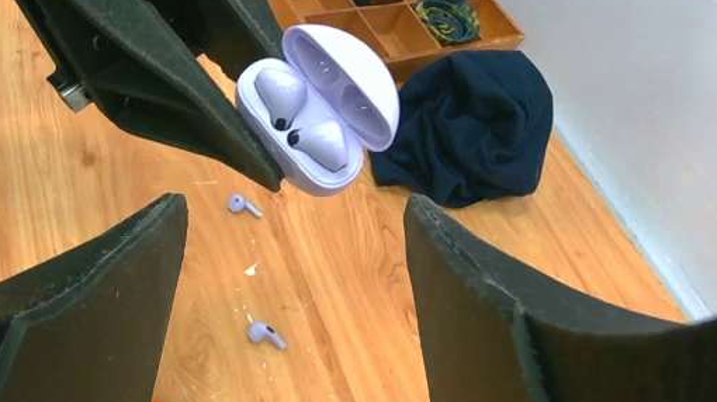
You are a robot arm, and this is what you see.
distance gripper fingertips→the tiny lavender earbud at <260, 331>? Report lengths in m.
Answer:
About 0.316m
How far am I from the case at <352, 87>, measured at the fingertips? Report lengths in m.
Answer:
About 0.041m
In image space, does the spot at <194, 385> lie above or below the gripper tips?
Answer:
Below
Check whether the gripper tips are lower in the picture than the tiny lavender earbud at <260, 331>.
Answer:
No
